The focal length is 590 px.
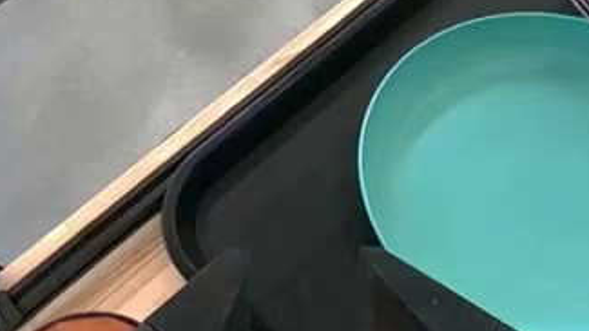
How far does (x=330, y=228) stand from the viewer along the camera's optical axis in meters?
0.422

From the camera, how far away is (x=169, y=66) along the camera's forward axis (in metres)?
1.604

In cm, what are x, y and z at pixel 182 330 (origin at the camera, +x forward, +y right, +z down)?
(7.1, -1.4, 2.0)

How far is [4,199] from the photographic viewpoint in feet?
4.676

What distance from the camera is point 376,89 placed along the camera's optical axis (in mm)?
472

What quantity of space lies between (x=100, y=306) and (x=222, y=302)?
358mm

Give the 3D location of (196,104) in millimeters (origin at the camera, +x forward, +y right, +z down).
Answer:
(1535, -259, -162)

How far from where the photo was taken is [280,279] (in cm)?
40.7

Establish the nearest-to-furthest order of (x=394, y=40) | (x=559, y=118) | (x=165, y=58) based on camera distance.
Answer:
(x=559, y=118), (x=394, y=40), (x=165, y=58)

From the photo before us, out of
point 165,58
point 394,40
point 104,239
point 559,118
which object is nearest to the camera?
point 104,239

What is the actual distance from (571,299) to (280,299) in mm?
189

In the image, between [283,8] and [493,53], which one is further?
[283,8]

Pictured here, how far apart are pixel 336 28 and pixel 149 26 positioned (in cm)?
131.0

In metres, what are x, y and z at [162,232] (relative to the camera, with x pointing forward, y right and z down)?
(0.405, -0.093, 0.047)

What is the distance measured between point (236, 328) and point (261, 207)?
354mm

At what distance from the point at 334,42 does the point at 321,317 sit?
215 mm

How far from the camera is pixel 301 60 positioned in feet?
1.542

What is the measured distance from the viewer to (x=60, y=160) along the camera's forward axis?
1.474 m

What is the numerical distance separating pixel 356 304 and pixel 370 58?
203 millimetres

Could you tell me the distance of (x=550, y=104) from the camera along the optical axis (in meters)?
0.452

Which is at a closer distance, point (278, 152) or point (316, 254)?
point (316, 254)

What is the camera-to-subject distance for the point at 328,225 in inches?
16.69
